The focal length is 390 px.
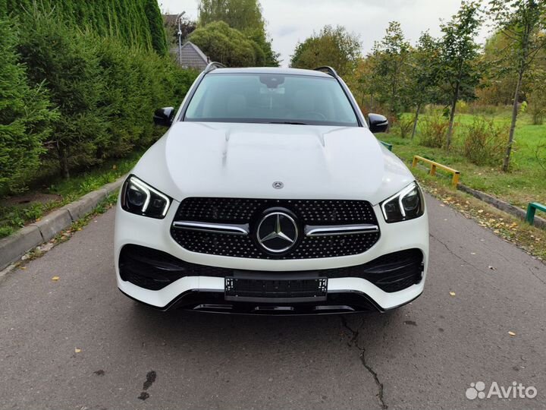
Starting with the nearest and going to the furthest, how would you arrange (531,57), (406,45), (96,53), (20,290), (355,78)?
(20,290) < (96,53) < (531,57) < (406,45) < (355,78)

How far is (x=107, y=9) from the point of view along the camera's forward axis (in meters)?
11.3

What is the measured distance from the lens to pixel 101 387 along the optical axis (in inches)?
81.4

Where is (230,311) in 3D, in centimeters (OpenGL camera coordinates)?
(-23, -59, -214)

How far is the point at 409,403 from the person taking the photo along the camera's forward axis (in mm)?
2029

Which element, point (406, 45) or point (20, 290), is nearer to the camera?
point (20, 290)

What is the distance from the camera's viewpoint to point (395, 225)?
2186mm

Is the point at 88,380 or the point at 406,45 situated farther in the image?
the point at 406,45

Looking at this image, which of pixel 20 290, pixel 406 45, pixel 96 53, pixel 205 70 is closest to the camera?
pixel 20 290

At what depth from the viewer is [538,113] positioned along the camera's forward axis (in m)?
21.8

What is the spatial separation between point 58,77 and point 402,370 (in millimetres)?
5743

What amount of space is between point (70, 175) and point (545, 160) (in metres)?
10.8

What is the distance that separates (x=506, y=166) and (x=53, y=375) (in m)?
9.24

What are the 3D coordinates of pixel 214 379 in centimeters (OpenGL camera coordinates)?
(-33, -97, -215)

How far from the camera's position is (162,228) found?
210cm

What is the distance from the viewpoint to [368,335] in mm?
2590

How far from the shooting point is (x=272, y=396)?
6.71ft

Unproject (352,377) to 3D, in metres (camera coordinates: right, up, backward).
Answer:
(0.45, -0.99, -2.20)

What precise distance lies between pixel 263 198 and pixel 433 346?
1.53m

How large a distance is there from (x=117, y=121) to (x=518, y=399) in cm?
700

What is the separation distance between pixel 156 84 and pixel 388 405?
889 centimetres

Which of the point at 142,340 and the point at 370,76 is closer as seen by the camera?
the point at 142,340

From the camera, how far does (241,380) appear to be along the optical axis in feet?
7.04
